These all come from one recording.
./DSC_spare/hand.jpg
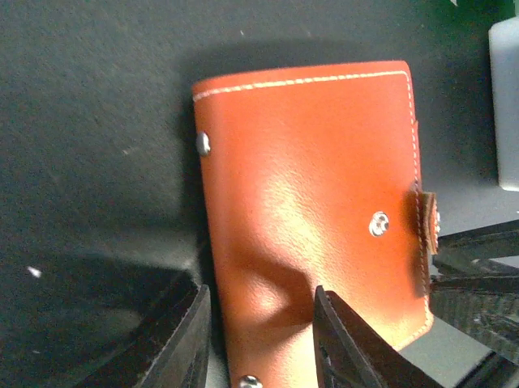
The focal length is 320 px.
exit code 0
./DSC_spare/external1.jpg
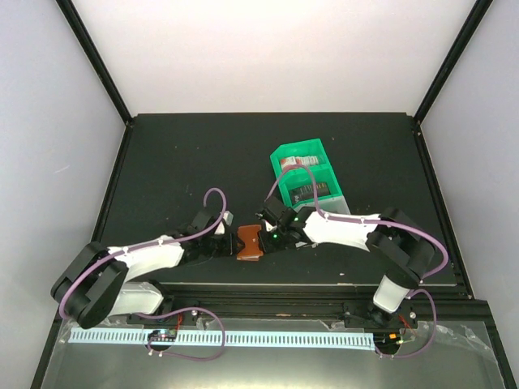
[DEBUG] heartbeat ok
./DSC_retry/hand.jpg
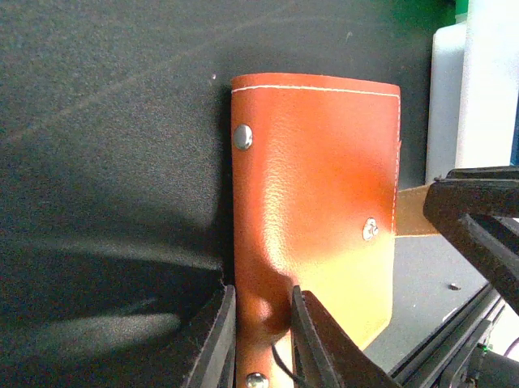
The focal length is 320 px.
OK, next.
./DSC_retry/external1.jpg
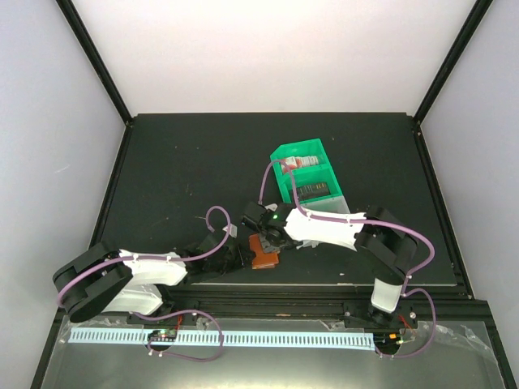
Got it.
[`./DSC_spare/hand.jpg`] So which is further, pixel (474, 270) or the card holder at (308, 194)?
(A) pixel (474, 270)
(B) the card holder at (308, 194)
(A) pixel (474, 270)
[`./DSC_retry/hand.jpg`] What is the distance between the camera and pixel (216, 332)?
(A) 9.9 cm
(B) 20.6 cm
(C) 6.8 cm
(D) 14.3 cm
(C) 6.8 cm
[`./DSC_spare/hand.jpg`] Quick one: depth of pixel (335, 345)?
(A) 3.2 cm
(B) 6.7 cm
(B) 6.7 cm
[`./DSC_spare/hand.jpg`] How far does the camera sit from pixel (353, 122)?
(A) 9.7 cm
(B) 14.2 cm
(A) 9.7 cm
